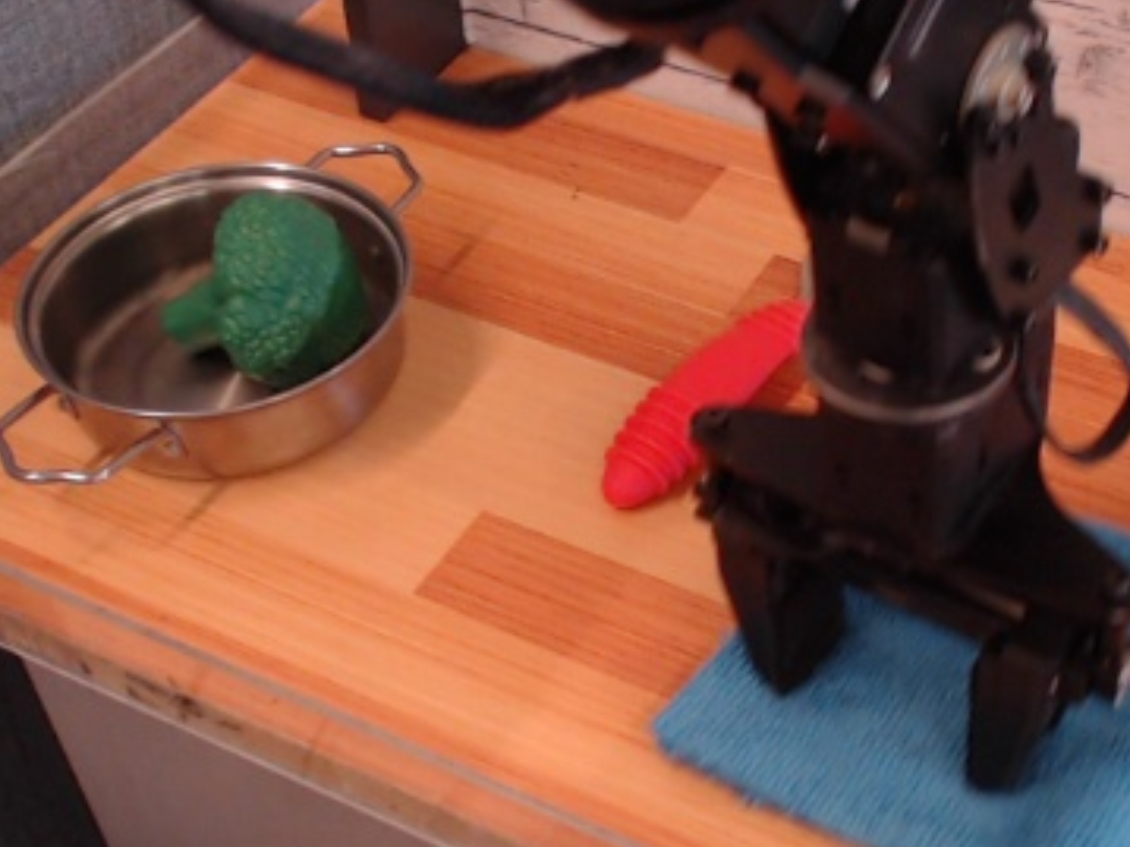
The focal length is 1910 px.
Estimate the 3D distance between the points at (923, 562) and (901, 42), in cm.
13.2
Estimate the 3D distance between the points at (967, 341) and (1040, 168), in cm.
3.8
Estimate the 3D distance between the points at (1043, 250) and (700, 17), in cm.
11.4
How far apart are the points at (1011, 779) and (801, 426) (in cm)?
8.7
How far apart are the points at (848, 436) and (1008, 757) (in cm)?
8.3
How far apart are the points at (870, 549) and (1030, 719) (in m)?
0.048
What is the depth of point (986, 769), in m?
0.409
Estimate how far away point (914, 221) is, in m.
0.325
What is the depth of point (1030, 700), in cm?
38.1
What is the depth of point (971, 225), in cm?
31.0
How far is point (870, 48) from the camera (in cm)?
27.2
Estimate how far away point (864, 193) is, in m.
0.331
